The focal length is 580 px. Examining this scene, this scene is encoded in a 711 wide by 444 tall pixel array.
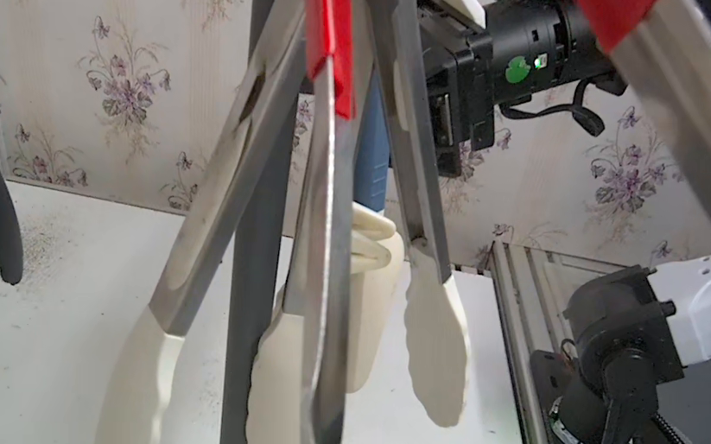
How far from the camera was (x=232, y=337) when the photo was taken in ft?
0.785

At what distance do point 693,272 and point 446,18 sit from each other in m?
0.277

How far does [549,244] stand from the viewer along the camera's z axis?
825 mm

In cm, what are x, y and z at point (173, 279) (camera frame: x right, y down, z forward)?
(-5.3, 1.6, 16.4)

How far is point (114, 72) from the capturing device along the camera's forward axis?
29.92 inches

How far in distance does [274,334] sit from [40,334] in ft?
1.284

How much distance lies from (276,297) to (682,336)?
1.127 ft

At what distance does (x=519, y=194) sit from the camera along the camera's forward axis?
2.610ft

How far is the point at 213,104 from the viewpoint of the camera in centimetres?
77.0

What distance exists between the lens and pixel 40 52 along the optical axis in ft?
2.478

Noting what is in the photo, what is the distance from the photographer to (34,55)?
29.80 inches

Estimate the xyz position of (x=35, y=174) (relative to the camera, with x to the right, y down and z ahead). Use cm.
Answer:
(-47.3, -6.3, 83.2)

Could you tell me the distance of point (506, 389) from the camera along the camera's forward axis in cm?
57.8

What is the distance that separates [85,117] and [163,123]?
0.361 ft

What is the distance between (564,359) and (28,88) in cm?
74.4

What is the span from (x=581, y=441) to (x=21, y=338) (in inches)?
20.09

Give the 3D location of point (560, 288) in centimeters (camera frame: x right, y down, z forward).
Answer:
(25.5, 8.1, 75.0)

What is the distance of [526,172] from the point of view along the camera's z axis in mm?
781
